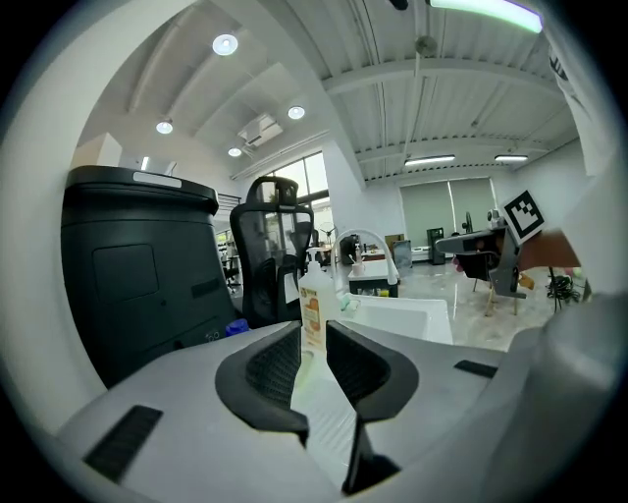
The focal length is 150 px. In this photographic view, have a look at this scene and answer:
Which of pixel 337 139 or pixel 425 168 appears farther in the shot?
pixel 425 168

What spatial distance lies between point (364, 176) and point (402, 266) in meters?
3.061

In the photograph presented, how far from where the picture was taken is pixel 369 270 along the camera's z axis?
1.347 m

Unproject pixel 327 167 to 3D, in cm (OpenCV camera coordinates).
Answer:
(46.6, -308.4, 506.4)

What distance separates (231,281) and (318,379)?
12.937 feet

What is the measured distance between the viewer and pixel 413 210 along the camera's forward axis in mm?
4344

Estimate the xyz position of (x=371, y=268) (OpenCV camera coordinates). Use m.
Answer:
(0.559, 0.177, 1.405)

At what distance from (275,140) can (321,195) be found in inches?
120.44

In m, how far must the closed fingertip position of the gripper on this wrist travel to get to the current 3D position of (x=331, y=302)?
0.323

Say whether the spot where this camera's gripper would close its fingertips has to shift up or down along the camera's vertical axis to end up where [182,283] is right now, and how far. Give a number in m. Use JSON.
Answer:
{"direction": "down", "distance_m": 0.039}

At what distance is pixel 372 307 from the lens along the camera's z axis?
625mm

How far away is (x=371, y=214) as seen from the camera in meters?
4.730

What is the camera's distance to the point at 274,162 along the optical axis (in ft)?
19.156

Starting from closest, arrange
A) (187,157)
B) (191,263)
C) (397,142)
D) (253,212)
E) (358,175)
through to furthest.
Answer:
(191,263) < (253,212) < (397,142) < (358,175) < (187,157)

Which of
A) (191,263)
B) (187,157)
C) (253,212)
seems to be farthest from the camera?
(187,157)

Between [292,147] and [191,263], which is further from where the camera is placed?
[292,147]

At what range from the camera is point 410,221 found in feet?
14.460

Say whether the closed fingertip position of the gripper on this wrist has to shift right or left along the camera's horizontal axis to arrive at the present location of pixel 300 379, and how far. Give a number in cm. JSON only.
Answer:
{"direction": "left", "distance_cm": 4.3}

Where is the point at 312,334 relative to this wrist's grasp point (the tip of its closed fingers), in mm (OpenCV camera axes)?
(-14, 204, 311)

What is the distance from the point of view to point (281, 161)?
574.6 cm

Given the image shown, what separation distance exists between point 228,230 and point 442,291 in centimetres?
707.9

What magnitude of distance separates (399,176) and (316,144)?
334.1 centimetres

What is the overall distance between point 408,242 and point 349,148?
125.19 inches

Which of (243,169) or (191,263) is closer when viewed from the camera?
(191,263)

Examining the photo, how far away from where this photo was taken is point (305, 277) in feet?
1.401

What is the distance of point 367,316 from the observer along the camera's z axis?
2.096 ft

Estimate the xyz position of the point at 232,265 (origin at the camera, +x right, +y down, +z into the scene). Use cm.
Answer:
(-214.4, 38.9, 356.2)
